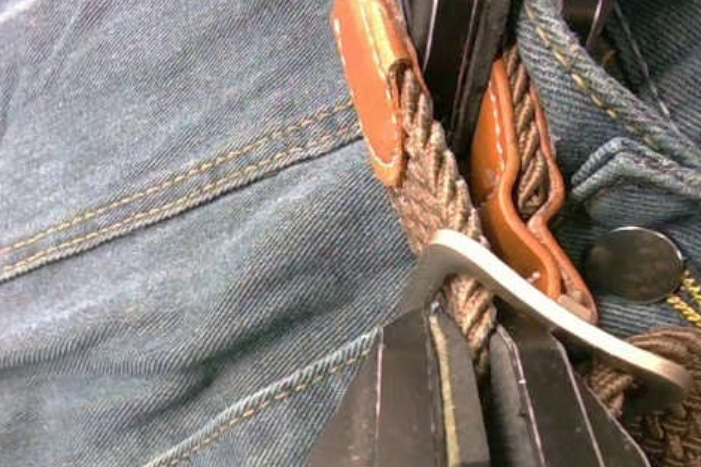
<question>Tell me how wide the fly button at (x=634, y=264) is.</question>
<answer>I'd put it at 1.5 cm.</answer>
